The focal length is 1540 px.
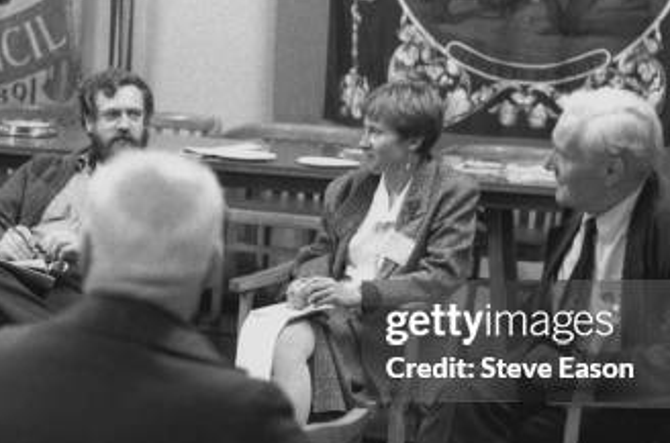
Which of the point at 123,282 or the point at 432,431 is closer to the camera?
the point at 123,282

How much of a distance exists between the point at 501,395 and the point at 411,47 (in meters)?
3.21

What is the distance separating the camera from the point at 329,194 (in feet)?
13.0

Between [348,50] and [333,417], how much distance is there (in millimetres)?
2928

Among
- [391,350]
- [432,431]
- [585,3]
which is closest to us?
[432,431]

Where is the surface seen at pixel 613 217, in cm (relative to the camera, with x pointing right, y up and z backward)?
(56, 1, -314)

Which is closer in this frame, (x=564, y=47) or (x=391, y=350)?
(x=391, y=350)

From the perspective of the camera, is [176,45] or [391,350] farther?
[176,45]

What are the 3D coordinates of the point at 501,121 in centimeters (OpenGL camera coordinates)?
(65, 39, -606)

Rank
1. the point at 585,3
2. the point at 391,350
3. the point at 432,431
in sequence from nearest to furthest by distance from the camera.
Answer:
1. the point at 432,431
2. the point at 391,350
3. the point at 585,3

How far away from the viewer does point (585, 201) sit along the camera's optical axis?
313 cm

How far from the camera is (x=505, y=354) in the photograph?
10.5 feet

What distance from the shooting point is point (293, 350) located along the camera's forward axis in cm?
351

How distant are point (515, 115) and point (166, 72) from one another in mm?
1593

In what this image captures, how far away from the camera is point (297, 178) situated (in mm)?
4890

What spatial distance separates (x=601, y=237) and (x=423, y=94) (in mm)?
831

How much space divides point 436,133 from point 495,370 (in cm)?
91

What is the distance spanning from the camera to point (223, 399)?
169 centimetres

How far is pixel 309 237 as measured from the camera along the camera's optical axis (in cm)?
606

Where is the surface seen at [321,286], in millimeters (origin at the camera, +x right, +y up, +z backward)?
(-32, -154, -3641)

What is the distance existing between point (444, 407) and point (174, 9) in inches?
154

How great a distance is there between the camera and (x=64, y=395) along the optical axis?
1.69m

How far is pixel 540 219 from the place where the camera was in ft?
17.9
